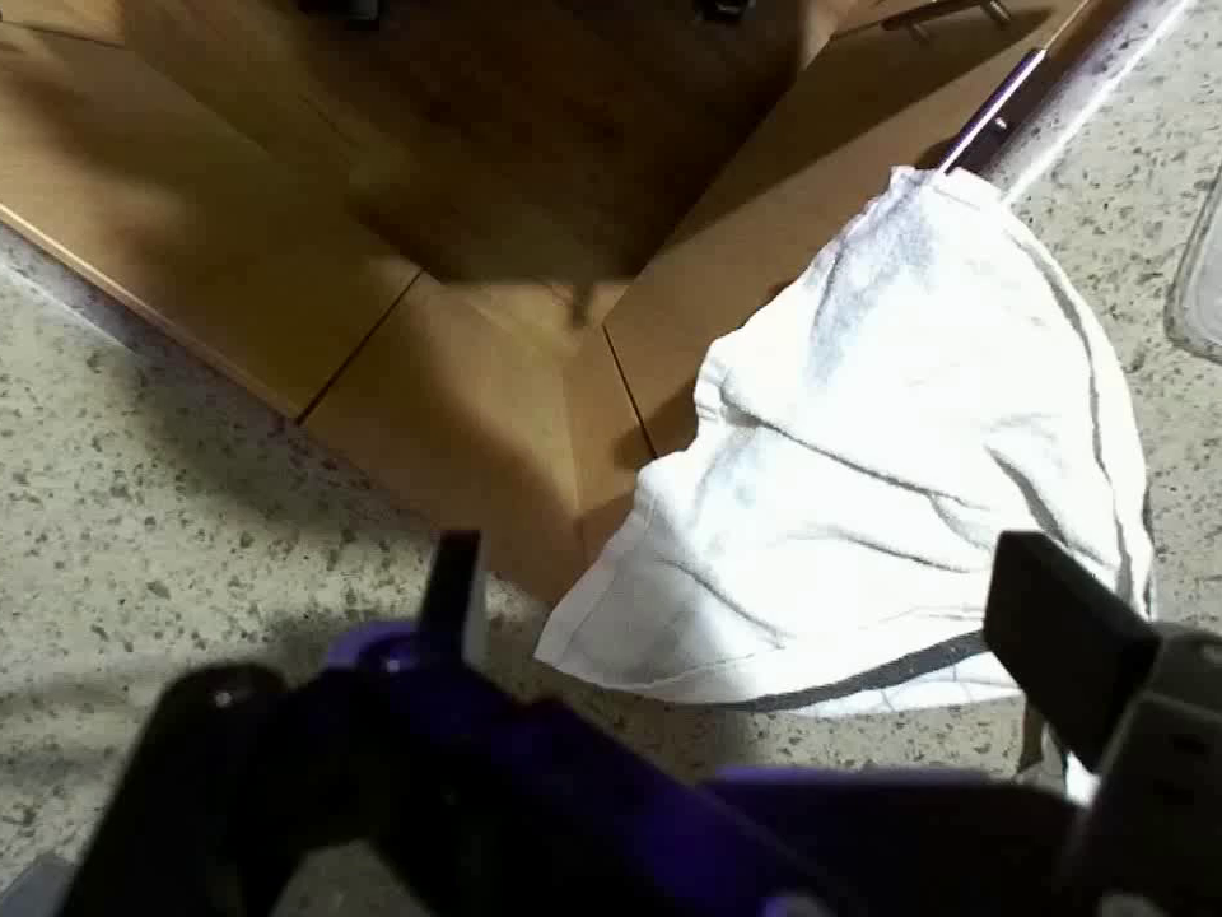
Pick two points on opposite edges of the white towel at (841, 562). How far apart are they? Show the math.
Real size ≈ 26.2 cm
Opposite edges: (693, 705), (1097, 318)
Apparent size = √((1097 − 693)² + (705 − 318)²) = 559 px
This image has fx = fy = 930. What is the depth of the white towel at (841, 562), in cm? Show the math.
Distance from the camera = focal length × real size / apparent size = 930 × 26.2 / 559 = 43.6 cm
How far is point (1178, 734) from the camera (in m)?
0.093
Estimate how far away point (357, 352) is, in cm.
64.2
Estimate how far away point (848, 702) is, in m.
0.480
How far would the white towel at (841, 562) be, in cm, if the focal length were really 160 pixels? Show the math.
Distance from the camera = focal length × real size / apparent size = 160 × 26.2 / 559 = 7.5 cm
